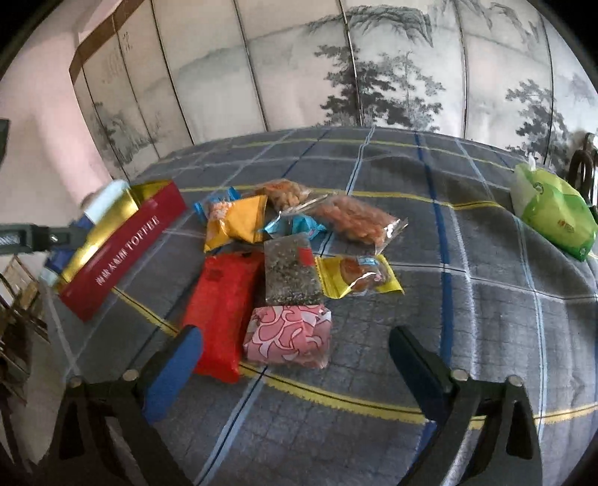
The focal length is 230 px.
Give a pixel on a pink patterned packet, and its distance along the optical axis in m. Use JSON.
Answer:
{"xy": [287, 336], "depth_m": 0.128}

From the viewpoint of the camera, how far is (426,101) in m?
0.677

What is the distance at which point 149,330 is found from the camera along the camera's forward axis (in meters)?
0.170

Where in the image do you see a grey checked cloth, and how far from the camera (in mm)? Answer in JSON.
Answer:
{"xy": [467, 317], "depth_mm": 126}

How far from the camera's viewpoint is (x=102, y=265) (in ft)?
0.680

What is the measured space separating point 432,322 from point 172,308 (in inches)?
8.32

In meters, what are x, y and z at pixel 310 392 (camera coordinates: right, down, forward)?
(0.010, 0.079, 0.119)

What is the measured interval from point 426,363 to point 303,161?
36.1 cm

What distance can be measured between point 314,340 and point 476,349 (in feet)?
0.367

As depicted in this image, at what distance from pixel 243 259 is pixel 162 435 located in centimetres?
15.9

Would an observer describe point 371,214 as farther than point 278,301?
Yes

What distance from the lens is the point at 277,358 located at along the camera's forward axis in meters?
0.127

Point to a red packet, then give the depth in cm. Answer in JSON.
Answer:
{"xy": [224, 299], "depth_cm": 16.5}

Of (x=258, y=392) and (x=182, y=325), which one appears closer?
(x=258, y=392)

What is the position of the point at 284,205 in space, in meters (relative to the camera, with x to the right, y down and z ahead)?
(-0.010, -0.057, 0.240)

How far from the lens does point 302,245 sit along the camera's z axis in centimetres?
17.6

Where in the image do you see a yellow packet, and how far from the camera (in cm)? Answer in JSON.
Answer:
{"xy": [358, 276], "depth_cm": 15.1}

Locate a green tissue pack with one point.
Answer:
(552, 209)

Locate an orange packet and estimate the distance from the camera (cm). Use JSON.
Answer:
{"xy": [235, 222], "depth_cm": 21.4}

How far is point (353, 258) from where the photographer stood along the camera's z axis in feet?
0.522

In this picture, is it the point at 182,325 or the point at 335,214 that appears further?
the point at 335,214

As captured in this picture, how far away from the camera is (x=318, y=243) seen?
210 mm

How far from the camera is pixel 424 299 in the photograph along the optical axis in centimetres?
14.6
